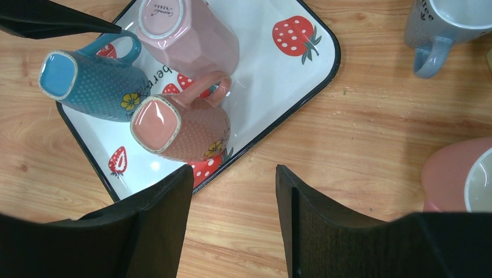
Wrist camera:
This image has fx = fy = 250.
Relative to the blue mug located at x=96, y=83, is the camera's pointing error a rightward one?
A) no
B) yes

B) yes

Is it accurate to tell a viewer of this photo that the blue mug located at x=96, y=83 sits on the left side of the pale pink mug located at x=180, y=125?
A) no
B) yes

B) yes

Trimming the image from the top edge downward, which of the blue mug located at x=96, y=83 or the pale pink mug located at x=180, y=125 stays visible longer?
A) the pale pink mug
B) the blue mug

A) the pale pink mug

